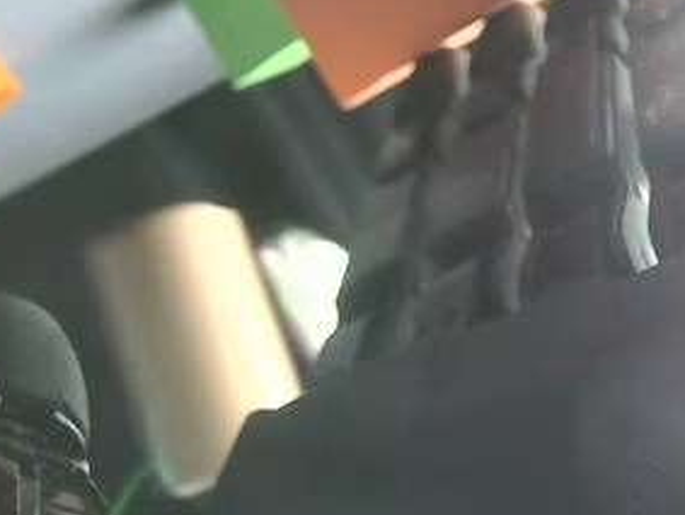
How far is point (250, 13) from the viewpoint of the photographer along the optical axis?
1.253ft

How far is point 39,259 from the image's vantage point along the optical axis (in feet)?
2.582

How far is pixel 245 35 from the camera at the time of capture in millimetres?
389

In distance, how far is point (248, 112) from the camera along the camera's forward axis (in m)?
0.838

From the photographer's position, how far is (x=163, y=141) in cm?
82.3
